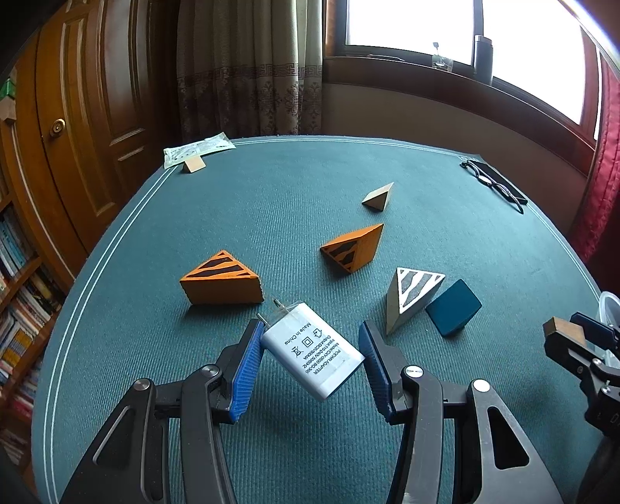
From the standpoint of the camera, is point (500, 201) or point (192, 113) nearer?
point (500, 201)

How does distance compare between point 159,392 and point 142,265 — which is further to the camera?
point 142,265

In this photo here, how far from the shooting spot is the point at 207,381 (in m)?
0.069

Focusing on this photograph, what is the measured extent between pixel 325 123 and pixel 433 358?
90.3cm

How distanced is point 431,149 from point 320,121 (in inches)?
19.23

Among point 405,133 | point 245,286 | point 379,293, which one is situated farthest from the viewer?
point 405,133

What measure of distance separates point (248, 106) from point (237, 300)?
871 mm

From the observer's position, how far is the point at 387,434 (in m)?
0.108

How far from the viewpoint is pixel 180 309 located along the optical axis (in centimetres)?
16.5

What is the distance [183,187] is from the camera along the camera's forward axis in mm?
305

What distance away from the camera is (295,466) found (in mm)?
96

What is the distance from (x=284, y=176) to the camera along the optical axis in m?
0.319

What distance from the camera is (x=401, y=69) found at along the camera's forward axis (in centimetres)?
53.9

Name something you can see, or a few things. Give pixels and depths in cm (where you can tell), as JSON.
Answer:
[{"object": "window", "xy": [445, 27]}, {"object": "orange wedge", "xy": [220, 279], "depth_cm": 15.1}, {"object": "table", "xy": [271, 202], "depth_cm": 27.2}]

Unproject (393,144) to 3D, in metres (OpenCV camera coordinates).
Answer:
(0.184, -0.259, 0.457)

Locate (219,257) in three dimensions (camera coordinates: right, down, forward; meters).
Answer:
(-0.066, -0.004, 0.165)

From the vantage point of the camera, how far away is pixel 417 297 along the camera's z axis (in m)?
0.143

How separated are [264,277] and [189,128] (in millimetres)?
946
